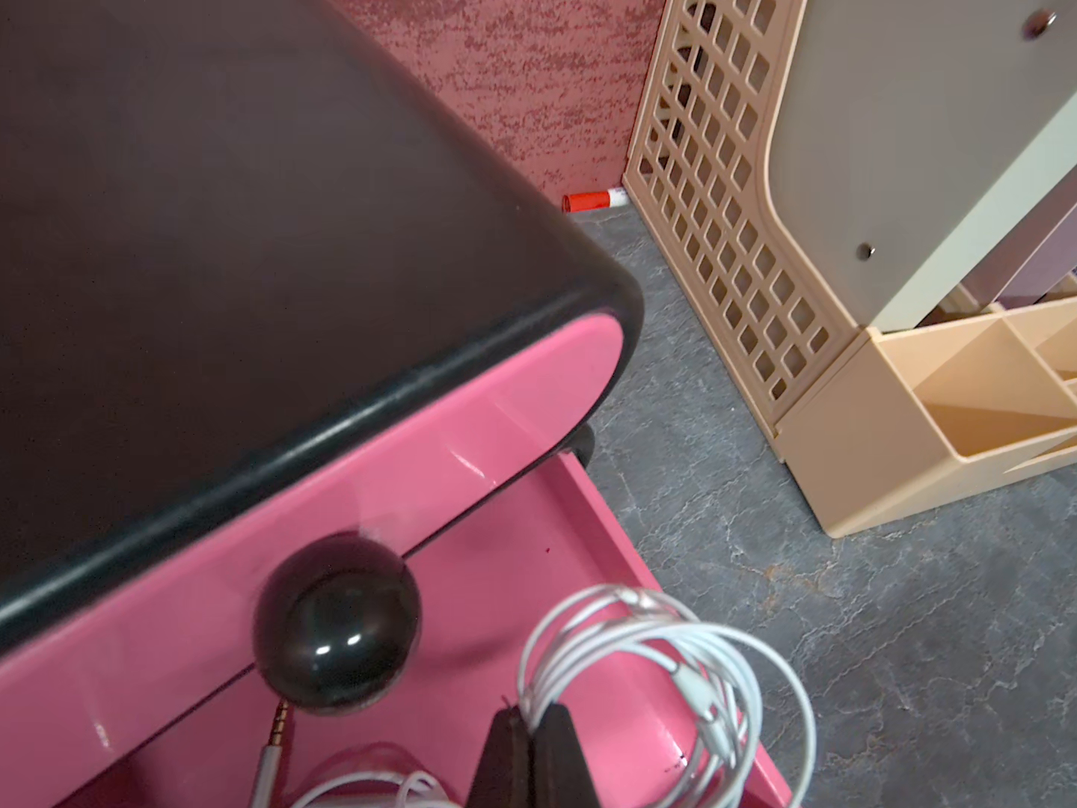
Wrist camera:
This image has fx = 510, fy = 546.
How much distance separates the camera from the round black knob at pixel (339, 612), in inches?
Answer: 3.5 inches.
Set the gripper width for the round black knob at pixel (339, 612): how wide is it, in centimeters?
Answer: 2.8 centimeters.
